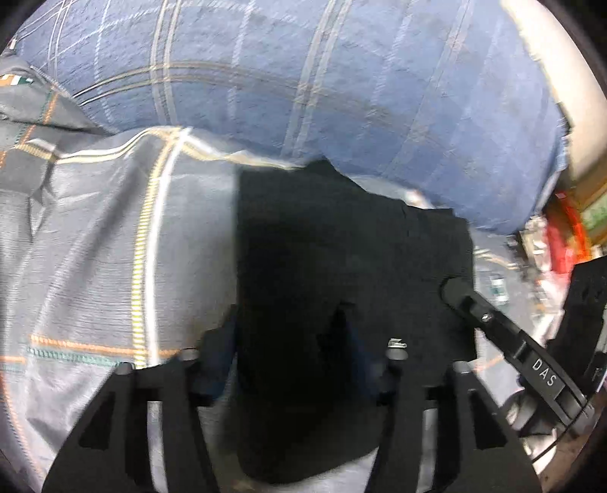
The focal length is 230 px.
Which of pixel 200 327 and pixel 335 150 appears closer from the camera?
pixel 200 327

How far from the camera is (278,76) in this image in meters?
0.200

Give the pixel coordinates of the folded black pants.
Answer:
[342, 258]

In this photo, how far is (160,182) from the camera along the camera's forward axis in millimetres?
169

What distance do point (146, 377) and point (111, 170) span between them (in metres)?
0.173

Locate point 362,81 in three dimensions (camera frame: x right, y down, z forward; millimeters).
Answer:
(78, -193, 210)

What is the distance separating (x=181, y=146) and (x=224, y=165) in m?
0.050

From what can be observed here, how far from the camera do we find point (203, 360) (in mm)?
74

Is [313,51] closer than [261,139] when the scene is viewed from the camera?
Yes

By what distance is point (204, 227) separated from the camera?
0.165 metres

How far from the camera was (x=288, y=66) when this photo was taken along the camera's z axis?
192mm

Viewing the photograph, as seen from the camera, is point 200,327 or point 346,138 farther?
point 346,138

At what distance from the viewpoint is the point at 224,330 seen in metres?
0.093

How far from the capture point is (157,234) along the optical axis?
149 millimetres

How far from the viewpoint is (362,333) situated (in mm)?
90

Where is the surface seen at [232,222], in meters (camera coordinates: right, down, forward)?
(-0.048, -0.021, 0.175)

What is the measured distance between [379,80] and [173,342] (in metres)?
0.322

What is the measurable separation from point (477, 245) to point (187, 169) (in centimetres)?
44.5
